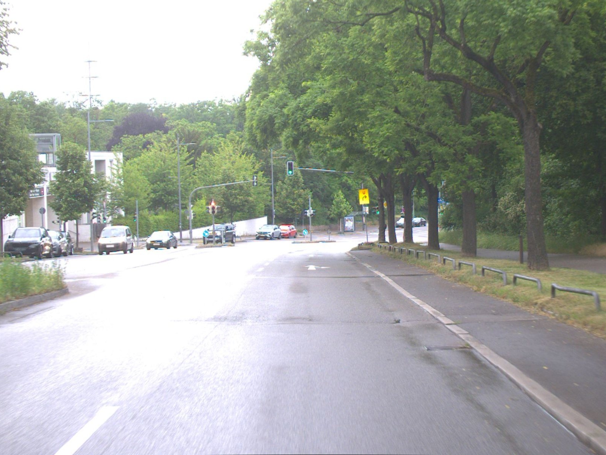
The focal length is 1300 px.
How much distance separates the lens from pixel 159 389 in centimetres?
1117

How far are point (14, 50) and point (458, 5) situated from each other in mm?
10776

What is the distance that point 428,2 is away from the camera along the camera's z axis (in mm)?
26522

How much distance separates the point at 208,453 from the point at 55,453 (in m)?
0.98

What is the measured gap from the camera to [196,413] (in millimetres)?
10017

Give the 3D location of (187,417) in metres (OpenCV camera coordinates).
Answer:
(-0.87, 1.43, 9.82)

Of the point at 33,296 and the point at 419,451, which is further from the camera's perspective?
the point at 33,296

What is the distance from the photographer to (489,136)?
3723 centimetres

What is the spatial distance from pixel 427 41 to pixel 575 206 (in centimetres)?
2221

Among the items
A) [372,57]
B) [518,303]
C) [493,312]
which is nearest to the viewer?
[493,312]

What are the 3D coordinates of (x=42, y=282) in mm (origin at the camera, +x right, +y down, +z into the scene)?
(-4702, 988, 23504)

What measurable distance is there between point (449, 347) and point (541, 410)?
16.7 feet

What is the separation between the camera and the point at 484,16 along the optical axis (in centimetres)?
2389

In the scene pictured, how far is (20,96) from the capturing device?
65180 mm

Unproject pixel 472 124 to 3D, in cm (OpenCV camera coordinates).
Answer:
(502, -302, 3838)

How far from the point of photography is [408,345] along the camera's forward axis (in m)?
15.8

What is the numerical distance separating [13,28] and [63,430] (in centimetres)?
1045

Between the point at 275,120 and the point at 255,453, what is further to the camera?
the point at 275,120

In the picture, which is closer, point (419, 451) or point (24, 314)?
point (419, 451)

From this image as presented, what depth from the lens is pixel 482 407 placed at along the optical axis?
1038 cm

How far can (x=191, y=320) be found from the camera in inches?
753

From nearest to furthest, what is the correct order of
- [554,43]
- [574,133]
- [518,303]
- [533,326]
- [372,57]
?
[533,326] → [518,303] → [554,43] → [372,57] → [574,133]

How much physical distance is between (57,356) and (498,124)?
2500cm
